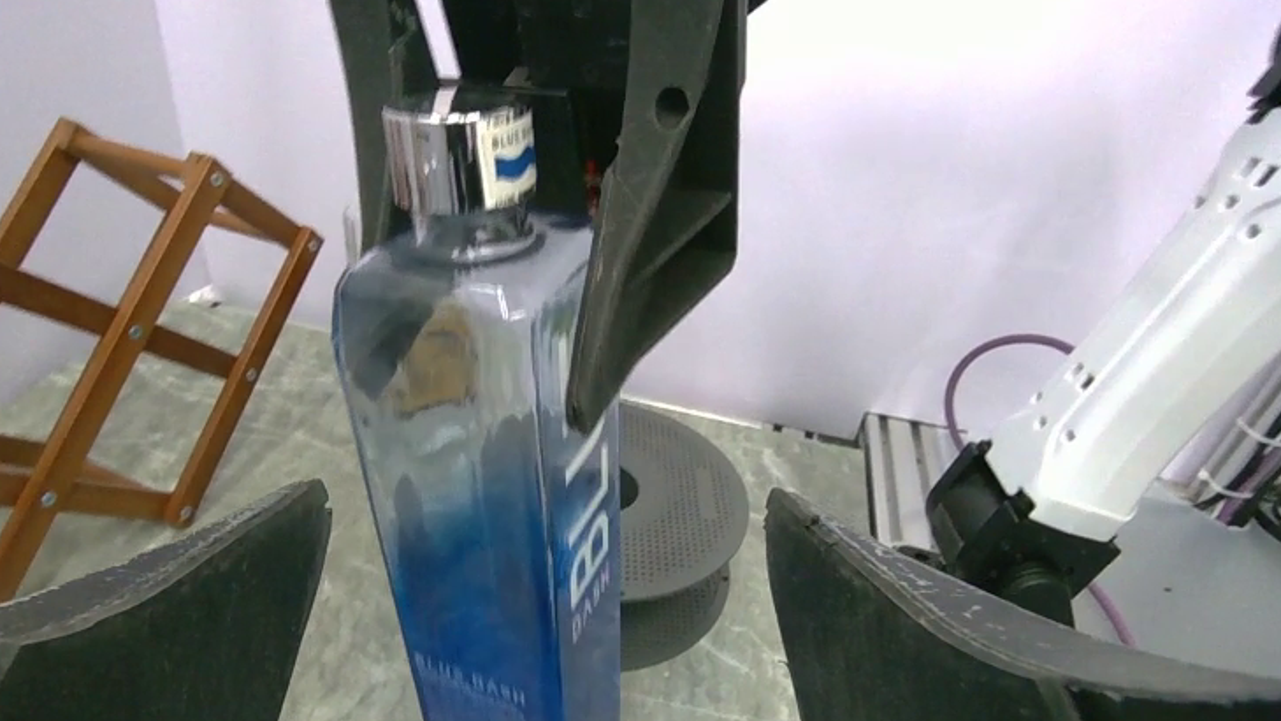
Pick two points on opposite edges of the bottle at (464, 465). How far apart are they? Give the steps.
Real size: about 7.2 cm
Opposite edges: (365, 480), (616, 444)
Apparent size = sqrt((616 - 365)^2 + (480 - 444)^2) = 254 px
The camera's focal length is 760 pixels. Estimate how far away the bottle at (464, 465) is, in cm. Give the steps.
Distance = focal length * real size / apparent size = 760 * 7.2 / 254 = 21.5 cm
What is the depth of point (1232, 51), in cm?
51.7
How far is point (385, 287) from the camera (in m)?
0.18
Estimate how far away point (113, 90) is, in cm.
65.8
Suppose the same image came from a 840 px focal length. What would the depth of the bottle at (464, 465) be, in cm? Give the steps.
Distance = focal length * real size / apparent size = 840 * 7.2 / 254 = 23.8 cm
